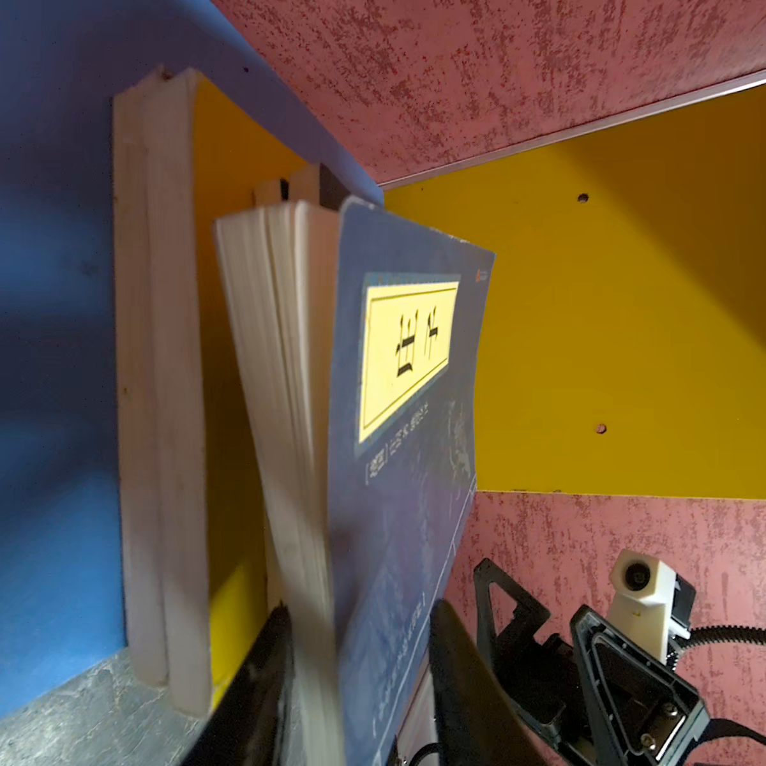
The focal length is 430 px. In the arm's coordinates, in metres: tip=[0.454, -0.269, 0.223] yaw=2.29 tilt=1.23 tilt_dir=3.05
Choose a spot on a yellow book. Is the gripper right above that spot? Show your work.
Yellow book: pixel (195, 152)
Where the gripper would land: (352, 628)
Gap right in the picture ~ -0.033 m
Gap up in the picture ~ 0.099 m
Picture right, in the arm's axes = (cos(yaw), sin(yaw)) = (cos(2.29), sin(2.29)) = (-0.659, 0.752)
Picture up, in the arm's axes = (-sin(yaw), cos(yaw)) = (-0.752, -0.659)
Move = gap right * picture right + gap up * picture up = -0.033 * (-0.659, 0.752) + 0.099 * (-0.752, -0.659) = (-0.053, -0.090) m
New position = tip + move = (0.454, -0.269) + (-0.053, -0.090) = (0.401, -0.359) m
Length of the move = sqrt((-0.053)**2 + (-0.090)**2) = 0.104 m
Lined up (within 0.02 m)? 0.104 >= 0.02, so no
